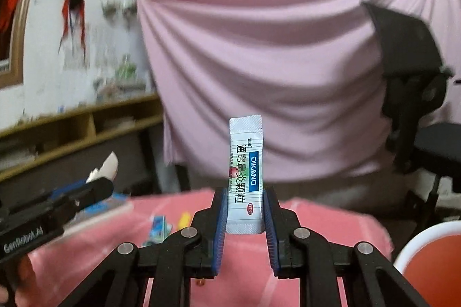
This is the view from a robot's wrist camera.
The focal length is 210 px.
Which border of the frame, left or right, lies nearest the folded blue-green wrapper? left
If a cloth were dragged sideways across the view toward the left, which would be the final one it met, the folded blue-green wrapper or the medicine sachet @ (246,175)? the folded blue-green wrapper
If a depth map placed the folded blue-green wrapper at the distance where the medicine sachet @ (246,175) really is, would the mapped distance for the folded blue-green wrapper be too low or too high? too low
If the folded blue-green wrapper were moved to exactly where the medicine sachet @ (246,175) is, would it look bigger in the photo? yes
